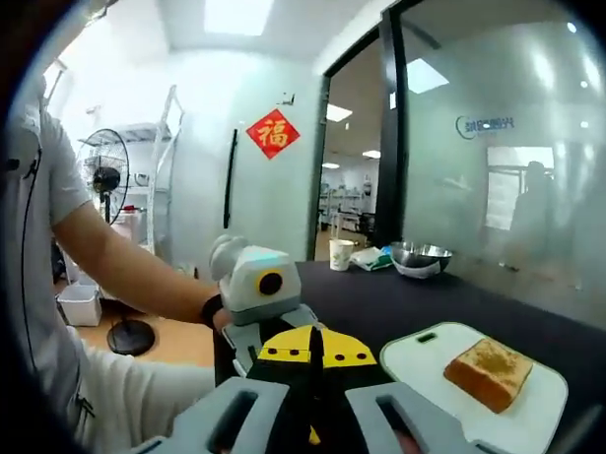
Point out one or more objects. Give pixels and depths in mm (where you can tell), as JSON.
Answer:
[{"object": "white cutting board", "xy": [425, 349], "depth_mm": 224}, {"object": "fan", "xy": [105, 175]}, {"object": "steel bowl", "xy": [418, 256], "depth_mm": 507}, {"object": "dark tabletop", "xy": [386, 303], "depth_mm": 391}, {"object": "paper cup", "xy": [339, 254], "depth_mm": 608}]

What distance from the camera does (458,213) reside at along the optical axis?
0.587 meters

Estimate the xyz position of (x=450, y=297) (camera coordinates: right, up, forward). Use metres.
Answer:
(0.365, -0.178, 0.400)

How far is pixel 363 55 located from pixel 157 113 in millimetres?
1877

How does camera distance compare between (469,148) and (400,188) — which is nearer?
(469,148)

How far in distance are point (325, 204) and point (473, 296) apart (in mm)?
1510

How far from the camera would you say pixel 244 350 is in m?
0.153

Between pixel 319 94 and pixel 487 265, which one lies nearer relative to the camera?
pixel 487 265

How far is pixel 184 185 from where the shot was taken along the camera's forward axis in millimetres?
1548

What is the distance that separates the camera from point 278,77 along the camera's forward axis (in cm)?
159.0

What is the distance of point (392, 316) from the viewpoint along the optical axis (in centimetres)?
33.8

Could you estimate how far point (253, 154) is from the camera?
164.3 centimetres

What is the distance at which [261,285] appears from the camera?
17.7 centimetres

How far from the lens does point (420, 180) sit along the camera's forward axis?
2.511 feet

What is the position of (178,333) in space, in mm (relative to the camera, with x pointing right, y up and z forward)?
(-928, -767, 1181)

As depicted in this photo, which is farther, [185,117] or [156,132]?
[185,117]

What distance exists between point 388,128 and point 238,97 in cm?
138.3

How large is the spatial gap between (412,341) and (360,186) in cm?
134.6
